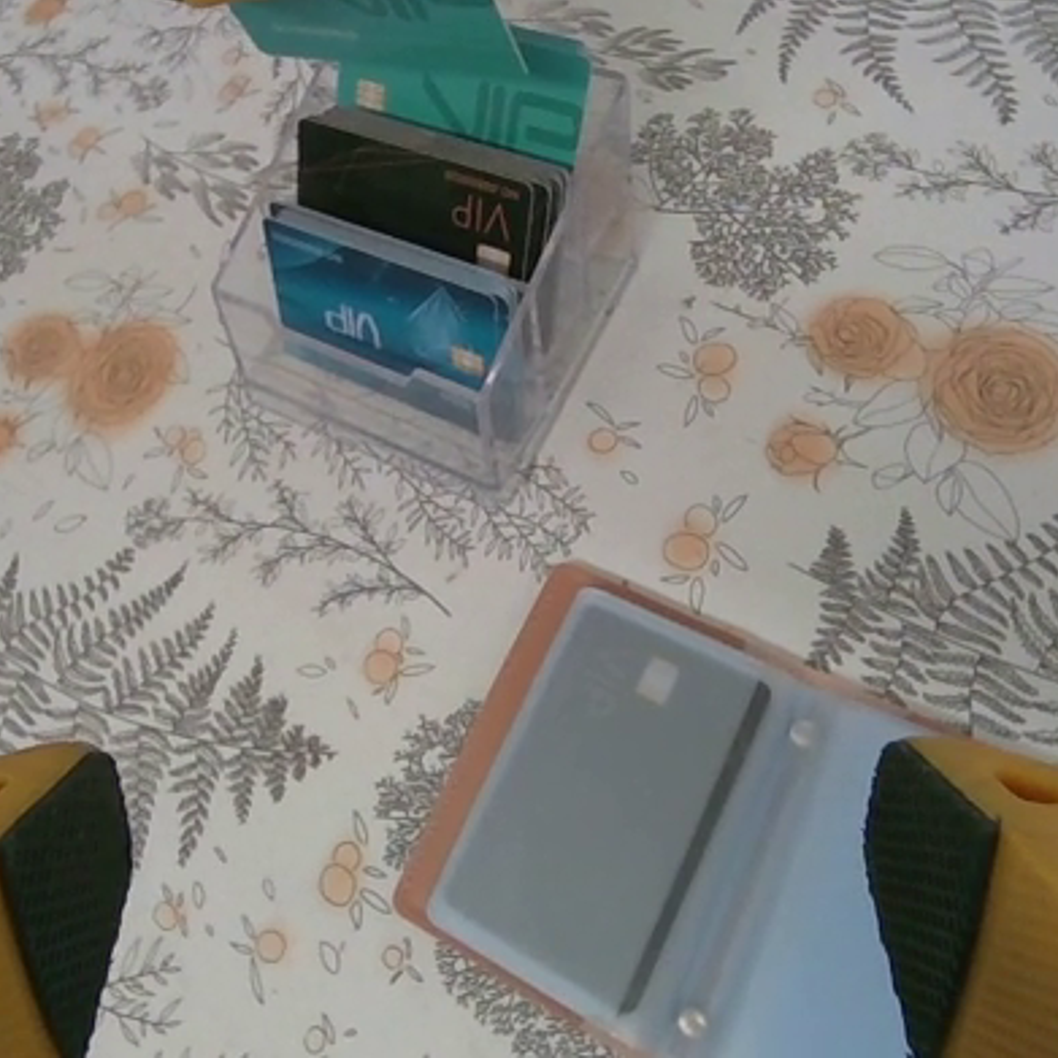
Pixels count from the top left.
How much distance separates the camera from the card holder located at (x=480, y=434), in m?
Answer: The depth is 0.306 metres.
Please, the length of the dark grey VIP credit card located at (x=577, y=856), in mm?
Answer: Best guess, 95 millimetres.
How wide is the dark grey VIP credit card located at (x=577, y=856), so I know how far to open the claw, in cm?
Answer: 5.8 centimetres wide.
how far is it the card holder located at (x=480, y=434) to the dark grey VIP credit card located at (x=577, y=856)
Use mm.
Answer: About 115 millimetres apart.
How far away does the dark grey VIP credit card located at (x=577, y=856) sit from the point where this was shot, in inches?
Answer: 10.6 inches, roughly.
